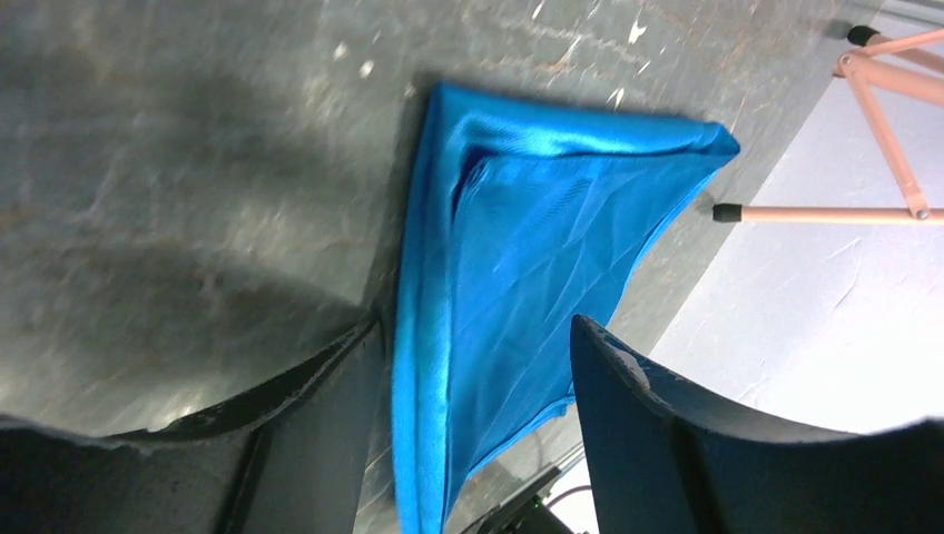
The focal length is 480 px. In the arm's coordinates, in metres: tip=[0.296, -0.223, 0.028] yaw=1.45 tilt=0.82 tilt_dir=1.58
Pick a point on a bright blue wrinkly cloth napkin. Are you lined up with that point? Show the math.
Bright blue wrinkly cloth napkin: pixel (552, 188)
Where the gripper would land if lowered straight down: (460, 319)
Error right in the image ~ 0.060 m
Error up in the image ~ 0.013 m
Image right, in the arm's axes = (cos(yaw), sin(yaw)) = (cos(1.45), sin(1.45)) = (0.121, 0.993)
Image up, in the arm's axes = (-sin(yaw), cos(yaw)) = (-0.993, 0.121)
Move = error right * image right + error up * image up = 0.060 * (0.121, 0.993) + 0.013 * (-0.993, 0.121) = (-0.006, 0.061) m
Goal = tip + move = (0.296, -0.223) + (-0.006, 0.061) = (0.290, -0.162) m
Length of the move = sqrt((-0.006)**2 + 0.061**2) = 0.061 m
Lined up (within 0.02 m)? 0.061 >= 0.02, so no
